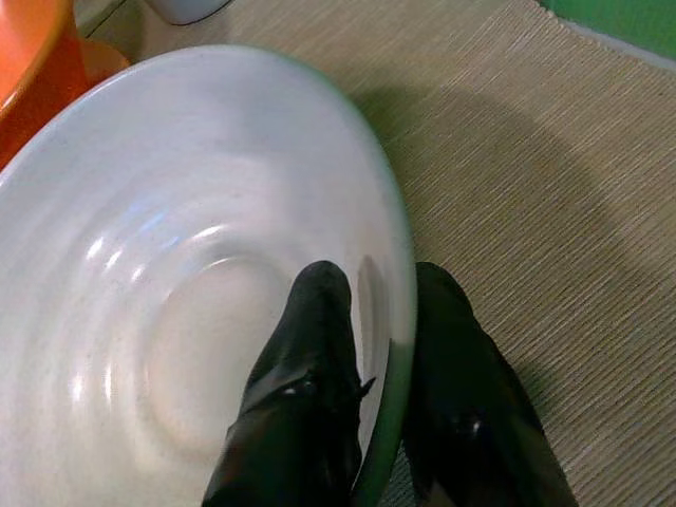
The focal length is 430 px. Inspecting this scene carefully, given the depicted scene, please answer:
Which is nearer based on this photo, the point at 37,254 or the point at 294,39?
the point at 37,254

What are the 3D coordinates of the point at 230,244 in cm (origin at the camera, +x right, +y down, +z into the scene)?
(-3.6, -0.2, 14.1)

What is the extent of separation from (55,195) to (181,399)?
0.077 meters

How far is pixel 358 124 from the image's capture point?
0.084 m

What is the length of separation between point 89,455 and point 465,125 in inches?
6.24

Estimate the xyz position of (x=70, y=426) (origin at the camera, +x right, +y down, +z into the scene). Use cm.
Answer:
(-8.4, 5.5, 13.2)

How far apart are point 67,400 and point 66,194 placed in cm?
6.6

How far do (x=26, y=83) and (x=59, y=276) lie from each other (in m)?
0.075

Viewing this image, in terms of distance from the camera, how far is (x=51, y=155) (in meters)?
0.132

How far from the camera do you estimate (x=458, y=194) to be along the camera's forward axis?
0.135m

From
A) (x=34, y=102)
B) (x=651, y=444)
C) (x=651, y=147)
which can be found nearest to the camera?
(x=651, y=444)

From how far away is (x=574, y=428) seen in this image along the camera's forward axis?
99 millimetres

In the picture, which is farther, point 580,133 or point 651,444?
point 580,133

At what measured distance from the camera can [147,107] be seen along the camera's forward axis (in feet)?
0.424

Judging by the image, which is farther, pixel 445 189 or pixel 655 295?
pixel 445 189

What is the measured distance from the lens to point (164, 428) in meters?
0.130

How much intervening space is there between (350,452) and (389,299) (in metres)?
0.024

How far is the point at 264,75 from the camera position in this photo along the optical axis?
10.6 centimetres

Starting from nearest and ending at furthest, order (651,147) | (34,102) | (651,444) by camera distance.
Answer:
(651,444) → (651,147) → (34,102)

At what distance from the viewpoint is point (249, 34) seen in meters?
0.214

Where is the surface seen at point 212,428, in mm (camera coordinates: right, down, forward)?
(-37, 52, 125)

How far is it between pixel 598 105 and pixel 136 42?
0.241m

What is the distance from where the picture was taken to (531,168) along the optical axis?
0.130 metres
